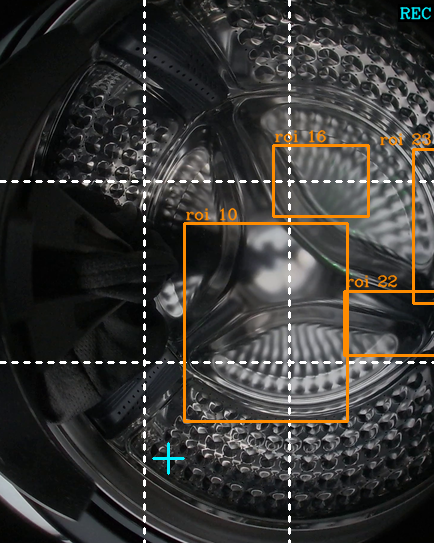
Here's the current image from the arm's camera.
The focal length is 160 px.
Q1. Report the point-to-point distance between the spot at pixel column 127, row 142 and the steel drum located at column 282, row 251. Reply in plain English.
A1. The real-world distance between the spot at pixel column 127, row 142 and the steel drum located at column 282, row 251 is approximately 25.1 centimetres.

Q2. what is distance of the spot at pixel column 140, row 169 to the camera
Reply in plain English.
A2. The spot at pixel column 140, row 169 appears at a camera distance of 20.5 centimetres.

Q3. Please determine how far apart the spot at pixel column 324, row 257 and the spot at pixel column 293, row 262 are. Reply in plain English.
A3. The 3D distance between the spot at pixel column 324, row 257 and the spot at pixel column 293, row 262 comes to 3.3 centimetres.

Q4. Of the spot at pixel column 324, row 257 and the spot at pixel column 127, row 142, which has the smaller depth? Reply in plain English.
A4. Depth-wise, of the spot at pixel column 324, row 257 and the spot at pixel column 127, row 142, the nearer is the spot at pixel column 324, row 257.

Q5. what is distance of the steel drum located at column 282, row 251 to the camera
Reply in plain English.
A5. The image puts the steel drum located at column 282, row 251 at a depth of 15.6 centimetres.

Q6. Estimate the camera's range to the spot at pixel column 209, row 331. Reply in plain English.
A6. The distance between the lens and the spot at pixel column 209, row 331 is 23.8 centimetres.

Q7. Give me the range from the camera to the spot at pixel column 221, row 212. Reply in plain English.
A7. From the look of it, the spot at pixel column 221, row 212 is 19.3 centimetres from the camera.

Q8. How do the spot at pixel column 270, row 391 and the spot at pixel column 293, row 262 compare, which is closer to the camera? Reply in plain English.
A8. Of the spot at pixel column 270, row 391 and the spot at pixel column 293, row 262, the shallower in depth is the spot at pixel column 293, row 262.

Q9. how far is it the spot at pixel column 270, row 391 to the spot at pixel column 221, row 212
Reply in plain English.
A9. Going straight from the spot at pixel column 270, row 391 to the spot at pixel column 221, row 212 covers 29.6 centimetres.

